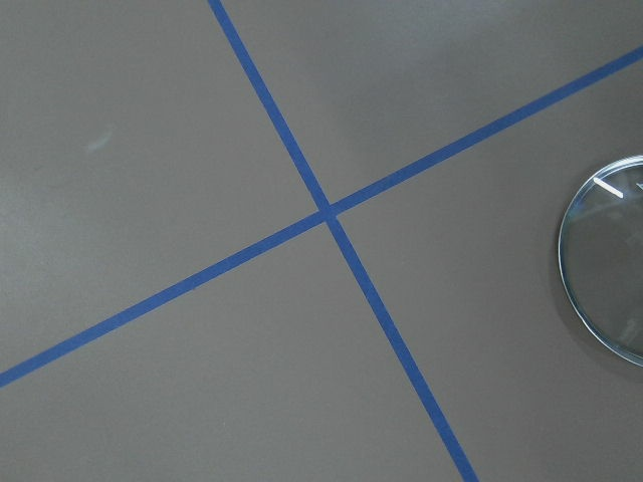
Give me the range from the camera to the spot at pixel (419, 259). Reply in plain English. The spot at pixel (419, 259) is at a depth of 37.8 centimeters.
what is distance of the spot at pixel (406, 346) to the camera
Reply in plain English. The spot at pixel (406, 346) lies at roughly 36.8 centimeters from the camera.
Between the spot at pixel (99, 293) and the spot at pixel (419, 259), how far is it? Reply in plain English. The estimated distance from the spot at pixel (99, 293) to the spot at pixel (419, 259) is 26.0 centimeters.
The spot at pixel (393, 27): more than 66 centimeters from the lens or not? no
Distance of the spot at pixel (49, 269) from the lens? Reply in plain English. The spot at pixel (49, 269) has a depth from the camera of 37.9 centimeters.
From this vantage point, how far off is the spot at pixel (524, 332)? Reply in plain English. The distance between the camera and the spot at pixel (524, 332) comes out to 36.9 centimeters.
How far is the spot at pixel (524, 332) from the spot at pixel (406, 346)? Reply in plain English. The distance from the spot at pixel (524, 332) to the spot at pixel (406, 346) is 9.5 centimeters.
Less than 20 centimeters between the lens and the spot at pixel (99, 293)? no
